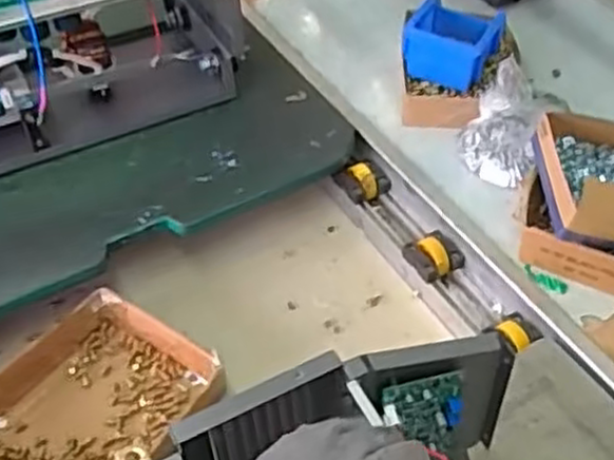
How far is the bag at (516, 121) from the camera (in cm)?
97.8
